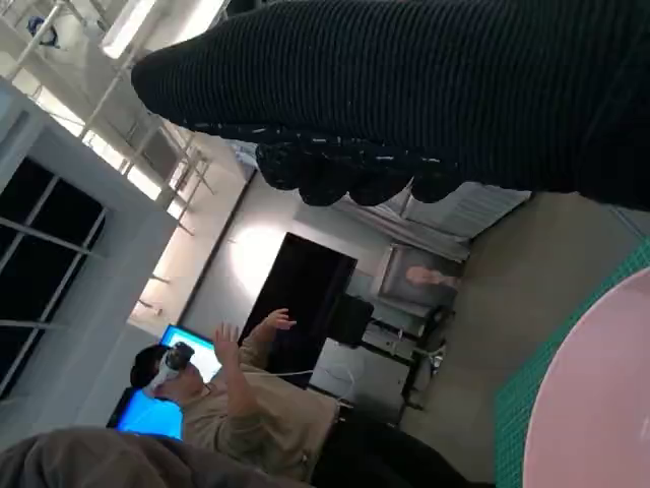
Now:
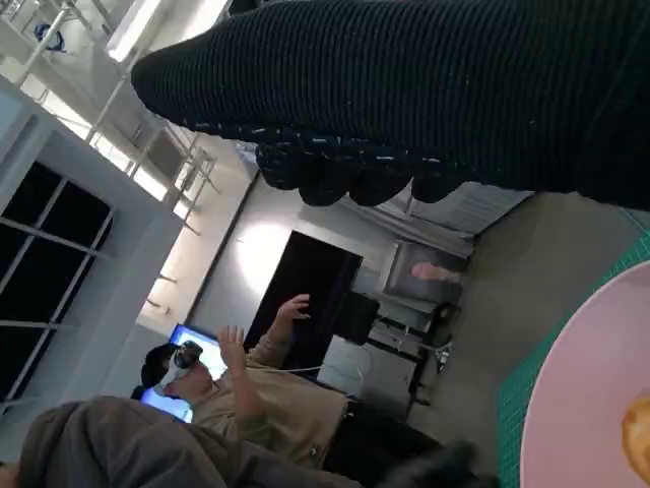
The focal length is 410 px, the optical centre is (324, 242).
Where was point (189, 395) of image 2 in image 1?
[179, 397]
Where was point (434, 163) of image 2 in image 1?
on the gripper
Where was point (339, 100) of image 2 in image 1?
moved
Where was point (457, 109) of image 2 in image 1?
on the gripper
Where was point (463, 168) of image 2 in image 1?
on the gripper
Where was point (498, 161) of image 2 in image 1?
on the gripper
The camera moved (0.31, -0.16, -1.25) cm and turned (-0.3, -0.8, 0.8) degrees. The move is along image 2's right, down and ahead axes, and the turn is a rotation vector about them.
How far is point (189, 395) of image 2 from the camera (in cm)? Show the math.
Same point in image 1: (179, 397)
Lens distortion: small
Corrected for the turn = (179, 397) rotated by (0.3, 0.8, -0.8) degrees = (188, 396)
Parallax in x = 188 - 189 = -1 px, too small to triangulate
Depth by eye: about 126.5 cm
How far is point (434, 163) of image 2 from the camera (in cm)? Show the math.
Same point in image 1: it moves with the camera, so can't triangulate
Depth by eye: about 7.4 cm
